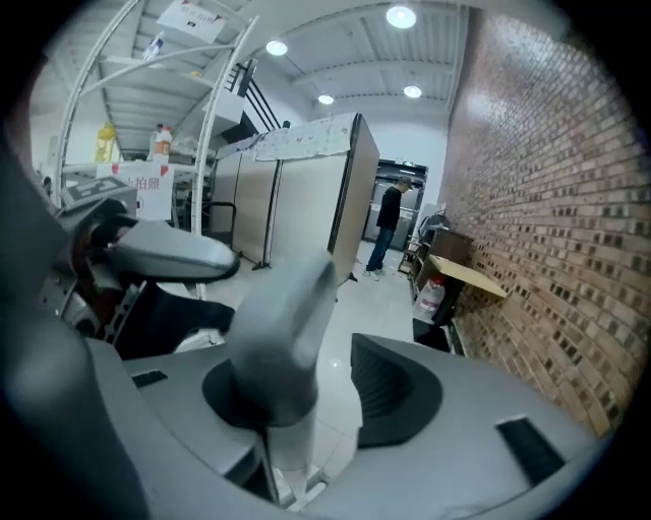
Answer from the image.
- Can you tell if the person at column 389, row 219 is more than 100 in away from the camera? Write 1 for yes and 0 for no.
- 0
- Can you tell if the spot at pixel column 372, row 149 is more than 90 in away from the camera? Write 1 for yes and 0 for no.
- 0
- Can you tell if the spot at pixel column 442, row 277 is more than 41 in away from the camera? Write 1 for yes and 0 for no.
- 1
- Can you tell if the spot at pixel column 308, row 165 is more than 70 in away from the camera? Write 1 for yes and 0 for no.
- 0
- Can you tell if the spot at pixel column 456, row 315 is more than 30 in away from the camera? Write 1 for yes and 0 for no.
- 1
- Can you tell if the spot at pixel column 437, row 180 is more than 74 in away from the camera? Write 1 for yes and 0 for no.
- 1
